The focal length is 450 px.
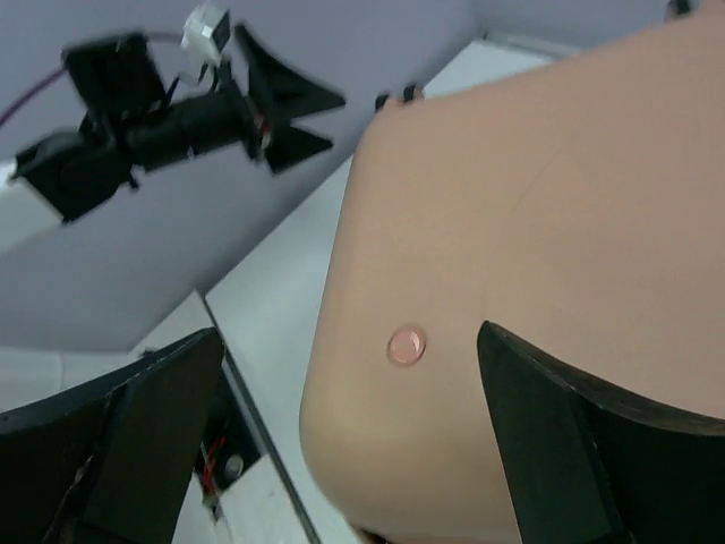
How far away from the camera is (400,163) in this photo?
1.305 feet

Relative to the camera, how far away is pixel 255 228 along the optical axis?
2.793 ft

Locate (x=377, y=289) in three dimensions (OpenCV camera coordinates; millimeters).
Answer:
(10, 11, 337)

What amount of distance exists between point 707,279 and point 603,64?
20.0 cm

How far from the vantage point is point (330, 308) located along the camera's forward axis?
0.35m

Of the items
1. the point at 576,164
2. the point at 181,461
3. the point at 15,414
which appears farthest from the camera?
the point at 576,164

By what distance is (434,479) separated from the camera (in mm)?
248

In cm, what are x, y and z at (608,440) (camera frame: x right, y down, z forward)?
(3.8, 2.6, 6.9)

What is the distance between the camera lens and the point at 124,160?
39.4cm

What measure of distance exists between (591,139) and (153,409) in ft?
1.05

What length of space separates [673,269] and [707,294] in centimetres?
2.1

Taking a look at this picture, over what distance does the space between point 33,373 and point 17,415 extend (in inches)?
19.01

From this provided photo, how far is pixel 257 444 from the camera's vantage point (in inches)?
23.22

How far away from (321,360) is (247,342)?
1.340 feet

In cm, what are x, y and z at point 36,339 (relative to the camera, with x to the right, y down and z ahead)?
(-55.6, 10.9, 75.1)

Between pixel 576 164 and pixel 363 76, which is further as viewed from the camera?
pixel 363 76

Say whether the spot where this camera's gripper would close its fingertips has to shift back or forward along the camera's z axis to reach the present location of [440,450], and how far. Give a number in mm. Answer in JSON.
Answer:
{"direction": "forward", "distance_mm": 102}

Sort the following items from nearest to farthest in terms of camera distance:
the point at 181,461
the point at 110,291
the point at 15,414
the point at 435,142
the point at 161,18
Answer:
the point at 15,414 < the point at 181,461 < the point at 435,142 < the point at 161,18 < the point at 110,291

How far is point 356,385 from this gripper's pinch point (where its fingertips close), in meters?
0.16

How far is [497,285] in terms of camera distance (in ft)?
0.95

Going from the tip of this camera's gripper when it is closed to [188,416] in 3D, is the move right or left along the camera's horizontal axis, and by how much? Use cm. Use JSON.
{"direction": "left", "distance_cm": 4.2}

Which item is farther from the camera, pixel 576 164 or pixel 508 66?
pixel 508 66

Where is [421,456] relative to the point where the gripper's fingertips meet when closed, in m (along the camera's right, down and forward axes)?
(0.038, 0.084, 0.106)

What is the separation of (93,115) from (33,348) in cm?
56.7

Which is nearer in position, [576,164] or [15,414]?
[15,414]

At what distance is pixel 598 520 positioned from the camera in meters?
0.07

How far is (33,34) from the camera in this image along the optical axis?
543 millimetres
